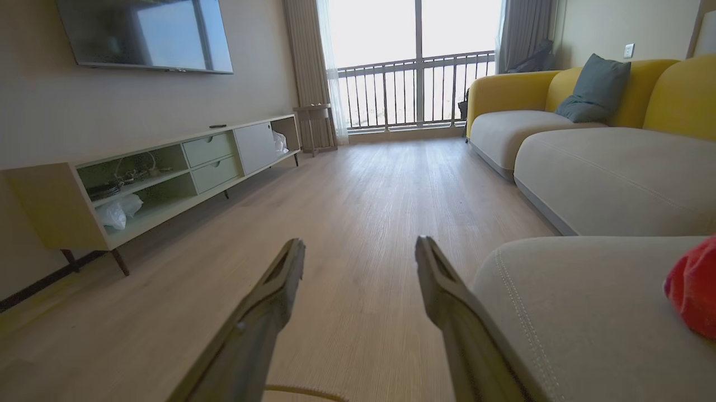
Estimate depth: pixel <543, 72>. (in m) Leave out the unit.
2.32
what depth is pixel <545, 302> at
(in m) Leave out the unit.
0.34
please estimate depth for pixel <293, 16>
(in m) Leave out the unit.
3.36
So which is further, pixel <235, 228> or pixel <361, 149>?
pixel <361, 149>
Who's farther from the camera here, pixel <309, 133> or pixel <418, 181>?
pixel <309, 133>
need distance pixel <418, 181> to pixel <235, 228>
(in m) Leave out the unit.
1.22
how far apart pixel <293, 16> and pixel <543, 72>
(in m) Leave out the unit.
2.83
